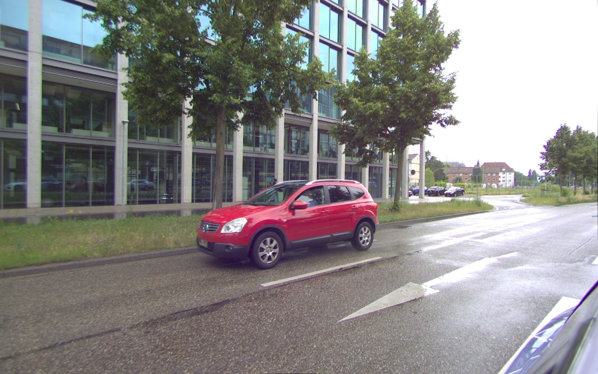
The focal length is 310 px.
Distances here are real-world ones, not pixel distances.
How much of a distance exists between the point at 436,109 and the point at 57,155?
2053 cm

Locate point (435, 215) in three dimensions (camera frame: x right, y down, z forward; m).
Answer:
(6.72, 1.47, 14.74)

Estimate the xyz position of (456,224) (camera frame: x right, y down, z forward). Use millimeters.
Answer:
(6327, 1544, 12133)

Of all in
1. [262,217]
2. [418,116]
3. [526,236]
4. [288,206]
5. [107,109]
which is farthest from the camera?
[107,109]

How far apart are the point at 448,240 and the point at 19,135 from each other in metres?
20.3

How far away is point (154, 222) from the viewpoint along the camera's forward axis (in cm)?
1107

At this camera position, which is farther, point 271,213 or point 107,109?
point 107,109

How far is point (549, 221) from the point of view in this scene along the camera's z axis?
1343 cm

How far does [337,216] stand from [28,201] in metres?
15.9

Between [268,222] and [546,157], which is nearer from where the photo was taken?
[268,222]

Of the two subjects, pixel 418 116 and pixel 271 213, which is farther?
pixel 418 116

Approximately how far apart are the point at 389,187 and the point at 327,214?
29.5m

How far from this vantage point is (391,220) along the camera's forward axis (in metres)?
12.5

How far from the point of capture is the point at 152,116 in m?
9.93

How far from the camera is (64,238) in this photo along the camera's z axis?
7.70m

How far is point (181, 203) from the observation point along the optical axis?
18.8m

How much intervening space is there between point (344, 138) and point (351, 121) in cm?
109

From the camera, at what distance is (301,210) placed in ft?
20.1

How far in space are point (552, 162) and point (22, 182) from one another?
47.8m

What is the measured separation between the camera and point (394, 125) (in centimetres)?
1687

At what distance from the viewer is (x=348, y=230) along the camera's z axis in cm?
690

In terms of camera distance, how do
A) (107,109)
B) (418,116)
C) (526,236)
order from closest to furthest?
(526,236) → (418,116) → (107,109)

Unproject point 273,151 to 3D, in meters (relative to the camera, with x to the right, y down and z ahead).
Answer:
(-1.86, -2.63, 26.54)
